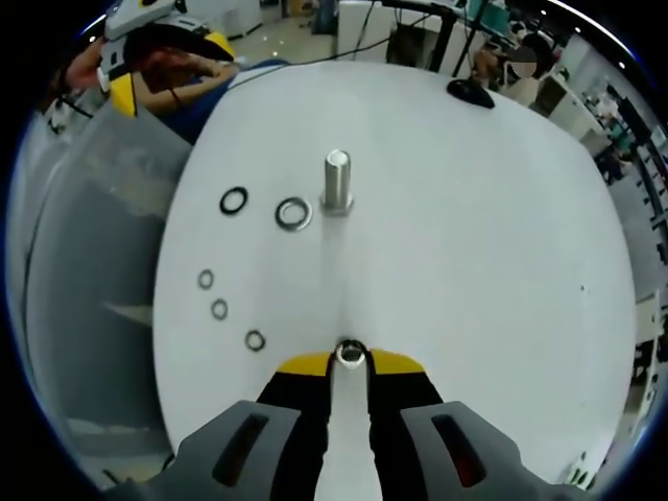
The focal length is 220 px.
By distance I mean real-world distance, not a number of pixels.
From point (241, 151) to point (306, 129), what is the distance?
0.281ft

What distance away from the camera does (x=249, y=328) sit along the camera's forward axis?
0.563 ft

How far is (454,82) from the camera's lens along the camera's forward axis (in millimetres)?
280

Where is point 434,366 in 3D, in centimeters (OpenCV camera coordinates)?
(8.1, 9.8, 16.4)

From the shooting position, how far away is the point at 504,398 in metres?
0.15

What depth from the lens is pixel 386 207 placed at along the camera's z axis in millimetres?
211

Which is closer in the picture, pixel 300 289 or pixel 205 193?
pixel 300 289

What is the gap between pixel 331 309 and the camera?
0.18 meters

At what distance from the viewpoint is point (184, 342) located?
6.39 inches

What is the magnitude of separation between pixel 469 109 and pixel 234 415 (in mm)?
476

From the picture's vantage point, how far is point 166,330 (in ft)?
0.54

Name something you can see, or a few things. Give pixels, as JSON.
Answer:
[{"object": "small bolt", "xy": [351, 352]}]

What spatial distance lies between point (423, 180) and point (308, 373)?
0.22 m

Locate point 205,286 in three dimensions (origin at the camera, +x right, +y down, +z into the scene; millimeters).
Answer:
(-130, 30, 181)

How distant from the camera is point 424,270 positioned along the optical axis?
0.628 ft

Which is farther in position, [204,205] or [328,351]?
[204,205]

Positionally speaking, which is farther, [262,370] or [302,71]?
[302,71]

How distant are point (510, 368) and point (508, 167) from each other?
0.28m
